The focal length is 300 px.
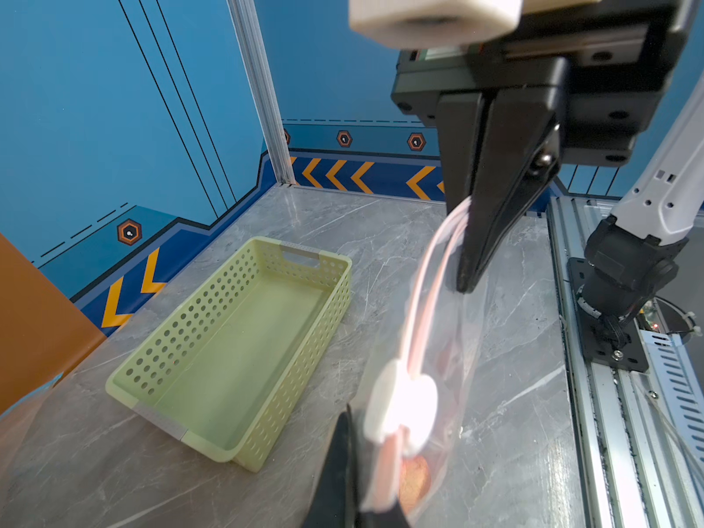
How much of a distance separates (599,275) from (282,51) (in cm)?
78.1

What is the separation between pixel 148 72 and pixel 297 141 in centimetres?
38.2

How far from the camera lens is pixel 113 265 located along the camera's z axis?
0.548 metres

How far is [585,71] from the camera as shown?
4.33 inches

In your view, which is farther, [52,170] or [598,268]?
[52,170]

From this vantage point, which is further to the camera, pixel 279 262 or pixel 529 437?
pixel 279 262

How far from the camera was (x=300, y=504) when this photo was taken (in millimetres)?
327

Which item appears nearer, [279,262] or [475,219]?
[475,219]

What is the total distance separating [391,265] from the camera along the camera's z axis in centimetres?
58.1

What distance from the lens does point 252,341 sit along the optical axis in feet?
1.582

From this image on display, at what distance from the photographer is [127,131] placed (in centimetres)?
53.0

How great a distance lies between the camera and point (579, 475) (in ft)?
1.043

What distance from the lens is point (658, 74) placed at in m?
0.099

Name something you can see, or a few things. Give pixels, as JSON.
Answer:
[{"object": "white slider", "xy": [401, 407]}]

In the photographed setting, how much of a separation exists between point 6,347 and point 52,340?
5.1 cm

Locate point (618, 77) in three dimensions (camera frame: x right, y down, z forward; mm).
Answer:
(100, -65, 107)

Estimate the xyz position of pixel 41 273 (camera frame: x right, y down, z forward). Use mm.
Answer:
(-470, 13, 456)

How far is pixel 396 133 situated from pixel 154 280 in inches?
24.81
